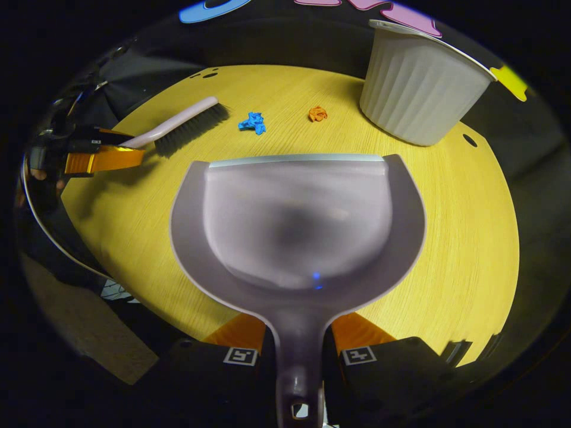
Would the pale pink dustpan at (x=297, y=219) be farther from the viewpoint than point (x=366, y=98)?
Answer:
No.
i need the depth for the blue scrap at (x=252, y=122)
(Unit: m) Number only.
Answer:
0.268
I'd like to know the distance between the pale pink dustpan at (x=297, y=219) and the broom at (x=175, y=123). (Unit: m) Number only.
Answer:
0.251
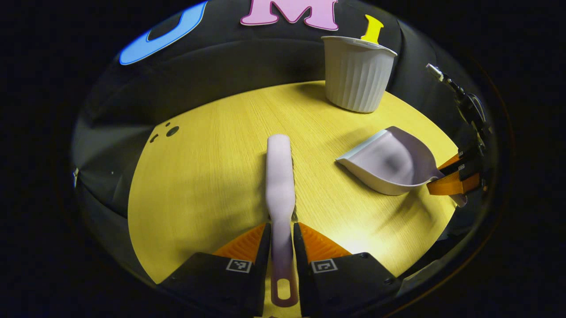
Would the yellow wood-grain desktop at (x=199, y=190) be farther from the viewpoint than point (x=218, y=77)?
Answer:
No.
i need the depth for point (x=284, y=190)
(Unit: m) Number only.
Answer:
0.143
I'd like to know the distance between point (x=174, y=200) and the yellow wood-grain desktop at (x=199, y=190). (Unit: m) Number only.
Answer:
0.059
